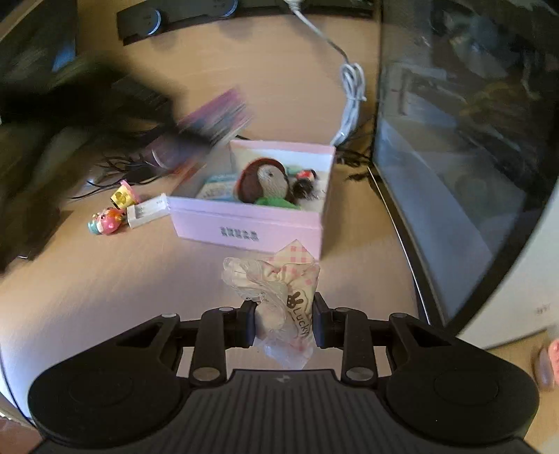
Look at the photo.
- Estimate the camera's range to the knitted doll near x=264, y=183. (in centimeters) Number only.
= 31.7
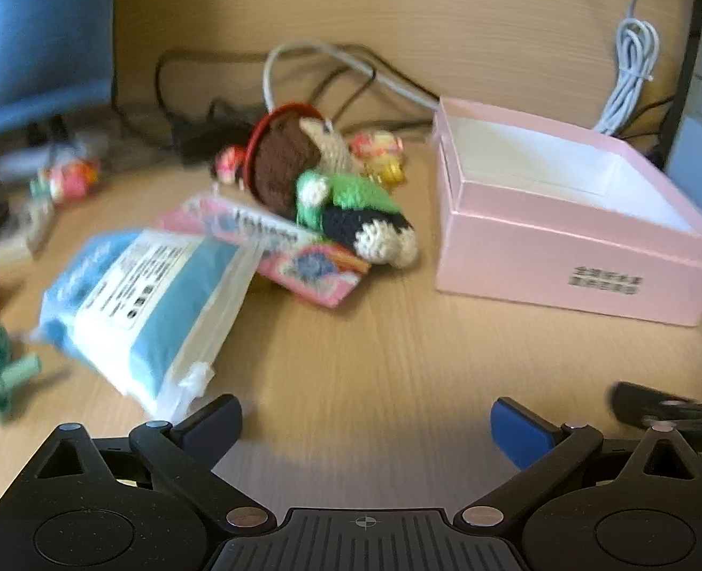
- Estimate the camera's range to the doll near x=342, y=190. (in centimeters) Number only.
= 20.2
